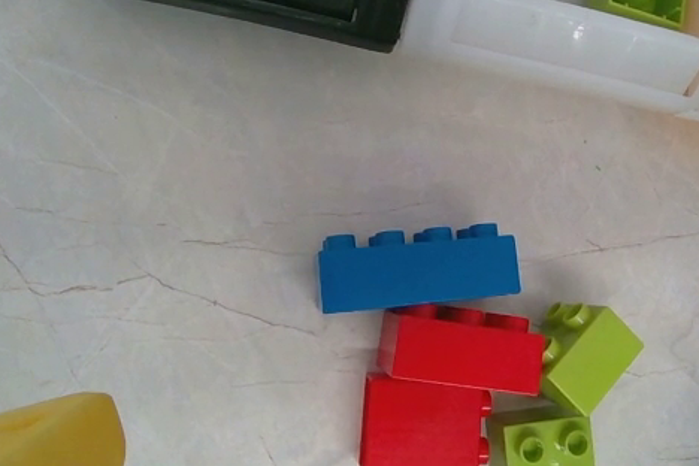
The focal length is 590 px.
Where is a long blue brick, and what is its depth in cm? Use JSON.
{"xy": [417, 268], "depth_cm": 18.3}
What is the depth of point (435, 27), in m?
0.189
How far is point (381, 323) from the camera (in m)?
0.209
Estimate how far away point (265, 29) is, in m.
0.215
